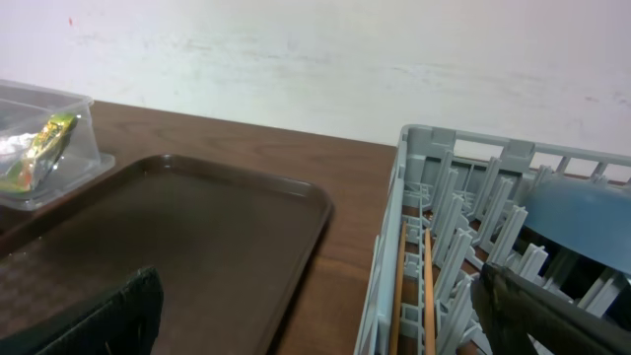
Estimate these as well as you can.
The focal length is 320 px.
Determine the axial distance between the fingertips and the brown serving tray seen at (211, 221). 0.25 meters.
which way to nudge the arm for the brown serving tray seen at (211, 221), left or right Left.
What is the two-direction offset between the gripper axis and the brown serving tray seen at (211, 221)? Left: 0.12 meters / down: 0.14 meters.
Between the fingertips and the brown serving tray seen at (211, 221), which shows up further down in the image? The fingertips.
